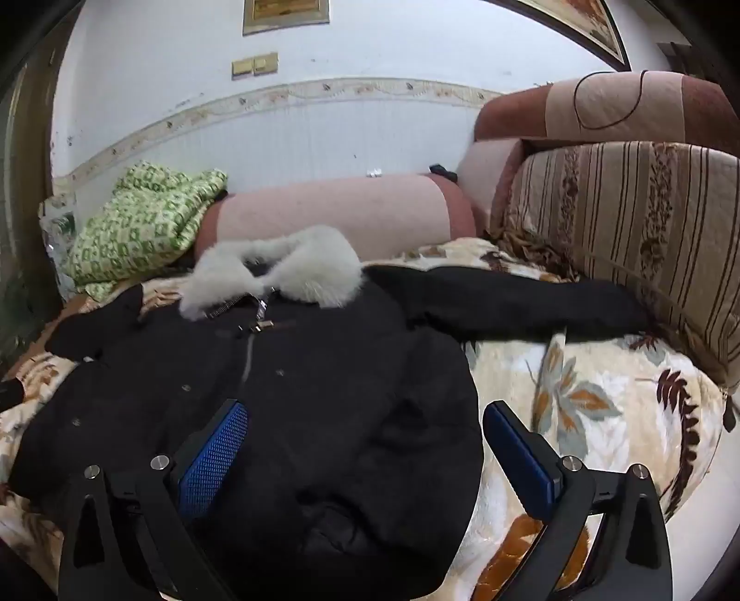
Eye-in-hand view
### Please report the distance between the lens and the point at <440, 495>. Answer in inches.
~5.5 inches.

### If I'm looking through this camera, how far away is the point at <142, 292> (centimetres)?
~43.5 centimetres.

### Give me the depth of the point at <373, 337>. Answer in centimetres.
~35.2 centimetres.

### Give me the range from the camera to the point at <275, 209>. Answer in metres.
~0.685 metres.

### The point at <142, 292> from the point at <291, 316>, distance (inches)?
~13.0 inches.

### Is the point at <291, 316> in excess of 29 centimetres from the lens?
Yep.

